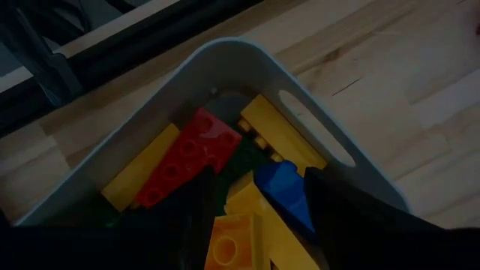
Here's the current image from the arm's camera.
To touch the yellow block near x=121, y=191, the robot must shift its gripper 85 millimeters to the left, 28 millimeters down and 33 millimeters forward.
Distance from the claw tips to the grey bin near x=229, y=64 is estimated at 68 millimeters.
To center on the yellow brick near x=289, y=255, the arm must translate right.
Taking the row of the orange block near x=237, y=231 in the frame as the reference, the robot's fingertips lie above it.
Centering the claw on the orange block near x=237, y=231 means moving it 12 millimeters to the left and 32 millimeters down.
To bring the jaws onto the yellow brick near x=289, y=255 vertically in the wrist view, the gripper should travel 49 millimeters down.
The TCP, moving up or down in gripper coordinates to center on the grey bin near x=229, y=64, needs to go 47 millimeters up.
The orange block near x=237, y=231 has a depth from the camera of 124 millimeters.
